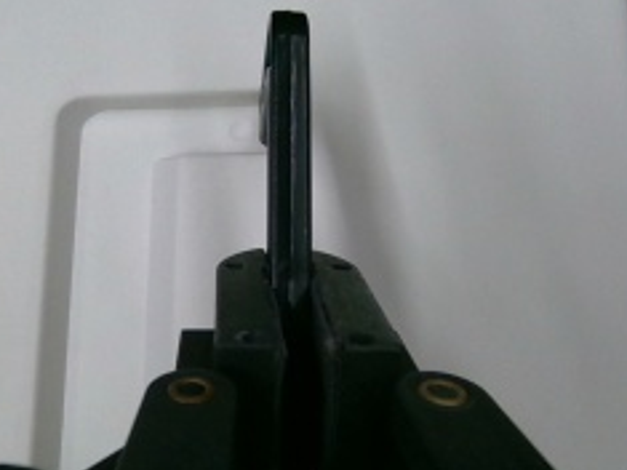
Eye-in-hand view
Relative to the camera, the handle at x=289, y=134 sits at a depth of 9.6 cm.
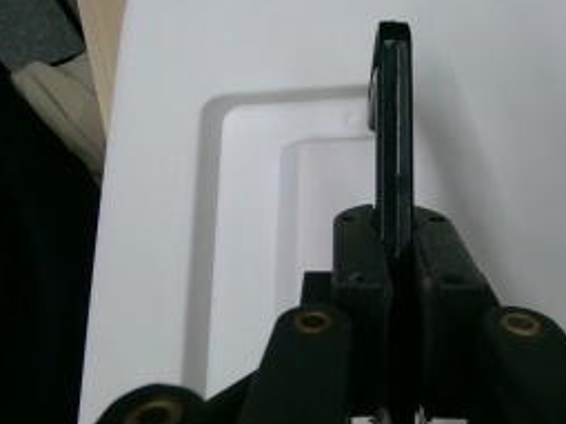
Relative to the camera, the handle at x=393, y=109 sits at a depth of 8.7 cm.
